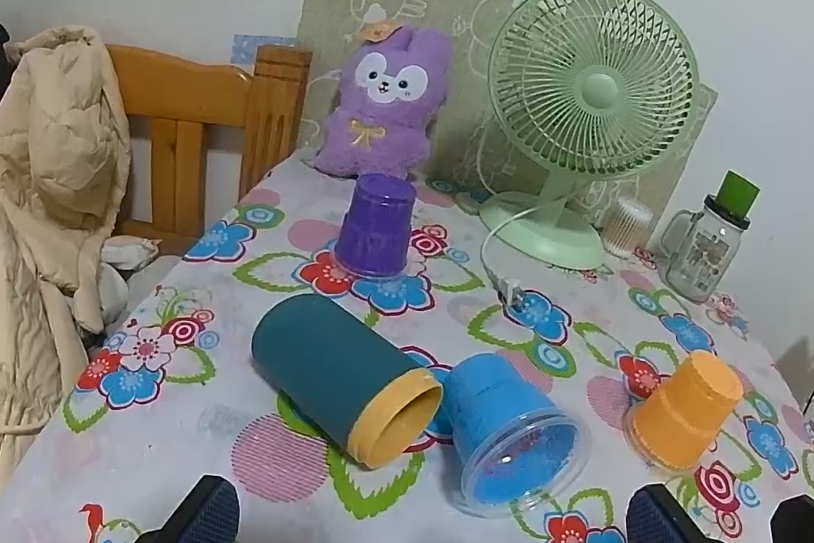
Q1. Give the 3D distance separating the green desk fan seen at <590, 68> and the orange cup seen at <673, 427>. (in metres)
A1. 0.324 metres

Q2. Compare the depth of the green desk fan and the blue cup seen at <547, 455>. Which is farther?
A2. The green desk fan

Q3. Distance of the orange cup seen at <673, 427> from the lens in metres?
A3. 0.313 metres

Q4. To pick up the blue cup seen at <547, 455>, how wide is it across in metres?
A4. 0.067 metres

Q5. Determine the length of the purple cup seen at <374, 237>. (in metres)
A5. 0.090 metres

